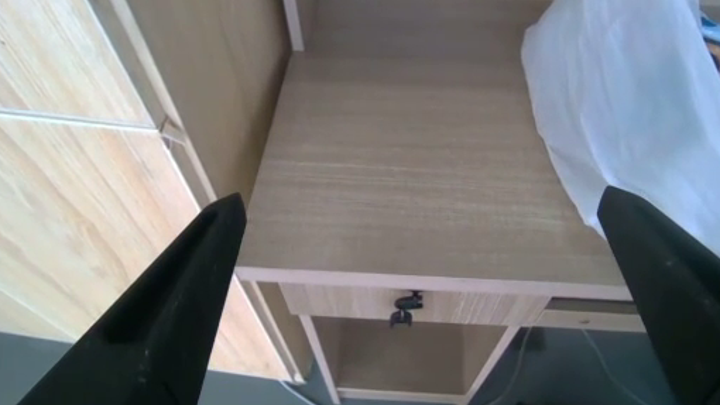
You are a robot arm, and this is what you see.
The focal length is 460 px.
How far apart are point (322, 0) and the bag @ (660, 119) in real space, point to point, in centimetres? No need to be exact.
My estimate is 49 cm.

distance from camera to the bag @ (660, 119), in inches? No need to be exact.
Close to 15 in.

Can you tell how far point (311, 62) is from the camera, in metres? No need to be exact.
About 0.61 m.

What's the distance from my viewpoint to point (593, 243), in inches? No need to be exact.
17 in, roughly.

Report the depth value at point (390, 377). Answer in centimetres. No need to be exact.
Depth: 93 cm.

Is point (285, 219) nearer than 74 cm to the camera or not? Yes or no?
Yes

